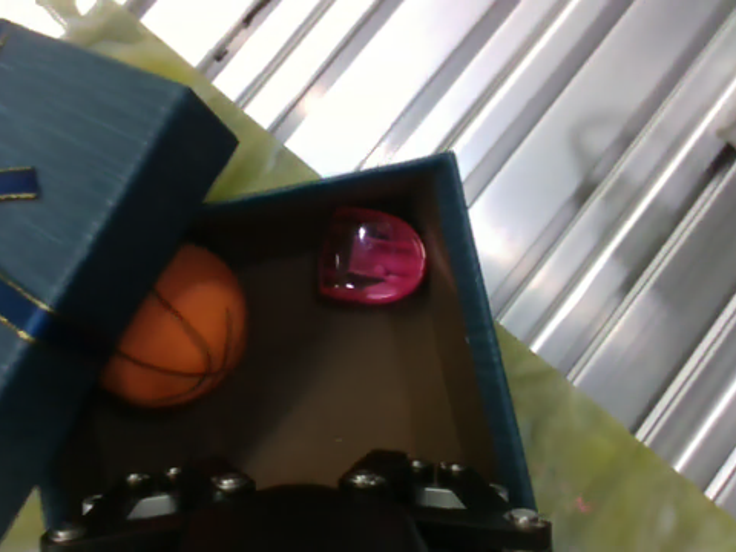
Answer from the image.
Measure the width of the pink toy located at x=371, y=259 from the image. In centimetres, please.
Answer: 4.0 centimetres
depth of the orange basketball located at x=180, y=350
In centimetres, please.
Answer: 22.3 centimetres
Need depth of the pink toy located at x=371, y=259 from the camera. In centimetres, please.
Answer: 26.6 centimetres
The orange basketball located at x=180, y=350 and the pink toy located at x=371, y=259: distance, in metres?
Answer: 0.084 metres
